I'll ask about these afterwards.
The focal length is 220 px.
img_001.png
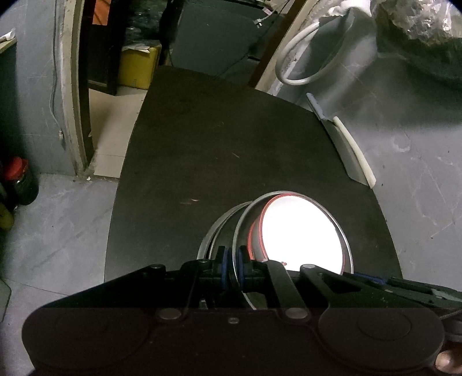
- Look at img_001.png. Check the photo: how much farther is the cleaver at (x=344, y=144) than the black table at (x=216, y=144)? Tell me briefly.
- The cleaver at (x=344, y=144) sits 17.4 cm further back.
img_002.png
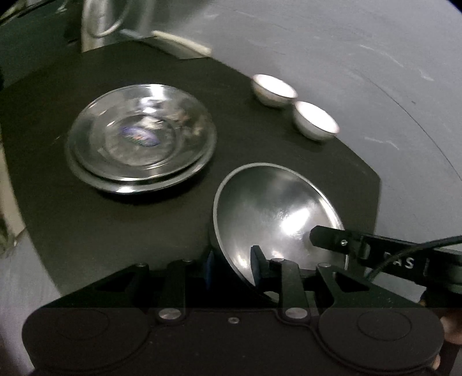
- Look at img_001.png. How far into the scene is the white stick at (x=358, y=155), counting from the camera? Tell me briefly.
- 45.8 cm from the camera.
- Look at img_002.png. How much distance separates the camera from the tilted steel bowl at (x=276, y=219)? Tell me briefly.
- Its depth is about 20.3 cm.
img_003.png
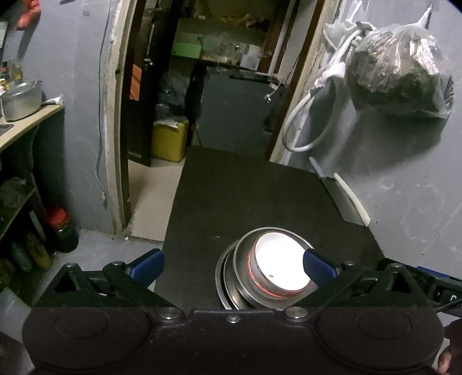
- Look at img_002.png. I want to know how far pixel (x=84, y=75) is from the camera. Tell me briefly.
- Roughly 28.3 cm from the viewpoint.
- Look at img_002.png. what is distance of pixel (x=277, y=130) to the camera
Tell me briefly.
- About 33.4 cm.
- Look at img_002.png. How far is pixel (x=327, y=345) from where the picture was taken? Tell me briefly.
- The depth is 4.3 cm.
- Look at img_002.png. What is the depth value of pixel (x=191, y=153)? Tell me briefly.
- 21.6 cm from the camera.
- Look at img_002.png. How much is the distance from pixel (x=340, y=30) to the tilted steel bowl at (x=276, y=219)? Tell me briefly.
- It's about 36.7 cm.
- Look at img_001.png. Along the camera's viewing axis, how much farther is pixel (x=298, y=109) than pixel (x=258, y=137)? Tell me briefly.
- 13.2 cm more distance.
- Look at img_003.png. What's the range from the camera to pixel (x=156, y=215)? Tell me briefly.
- About 134.8 cm from the camera.
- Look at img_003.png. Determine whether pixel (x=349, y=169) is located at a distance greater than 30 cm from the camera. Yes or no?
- Yes.
